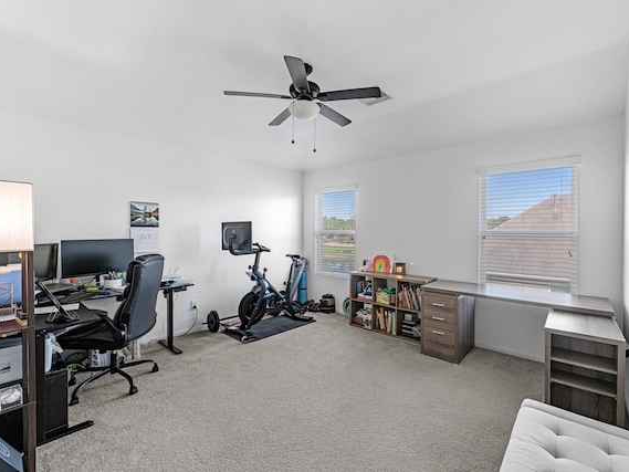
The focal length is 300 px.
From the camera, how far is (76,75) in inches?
100

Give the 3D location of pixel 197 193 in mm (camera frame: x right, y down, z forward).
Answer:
(-1644, -592, 4316)

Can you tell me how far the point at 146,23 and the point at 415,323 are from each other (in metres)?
4.01

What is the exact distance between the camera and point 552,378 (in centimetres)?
209

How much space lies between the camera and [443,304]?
10.9 ft

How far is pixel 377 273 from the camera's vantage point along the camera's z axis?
173 inches

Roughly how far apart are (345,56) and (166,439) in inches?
118

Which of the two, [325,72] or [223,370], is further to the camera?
[223,370]

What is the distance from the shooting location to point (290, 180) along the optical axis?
5582mm

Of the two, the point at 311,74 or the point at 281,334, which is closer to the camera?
the point at 311,74

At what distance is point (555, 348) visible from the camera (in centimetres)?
220

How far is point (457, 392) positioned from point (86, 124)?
4.57 meters

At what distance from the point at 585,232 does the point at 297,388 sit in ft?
10.5

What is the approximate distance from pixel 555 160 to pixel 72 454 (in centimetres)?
474

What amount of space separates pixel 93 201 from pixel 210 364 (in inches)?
87.1

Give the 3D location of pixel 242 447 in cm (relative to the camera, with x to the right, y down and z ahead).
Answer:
(-47, 140, 202)

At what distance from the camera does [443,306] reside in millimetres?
3319

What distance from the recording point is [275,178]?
5.33 metres

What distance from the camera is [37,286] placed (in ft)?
9.06

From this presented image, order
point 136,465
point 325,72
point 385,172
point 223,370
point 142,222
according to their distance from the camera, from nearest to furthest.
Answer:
point 136,465 → point 325,72 → point 223,370 → point 142,222 → point 385,172

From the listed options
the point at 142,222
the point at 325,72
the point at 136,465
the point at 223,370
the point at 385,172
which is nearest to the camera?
the point at 136,465

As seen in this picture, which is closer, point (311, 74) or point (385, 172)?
point (311, 74)

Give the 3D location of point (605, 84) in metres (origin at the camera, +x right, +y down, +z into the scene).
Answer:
(2.36, -1.23, 2.37)
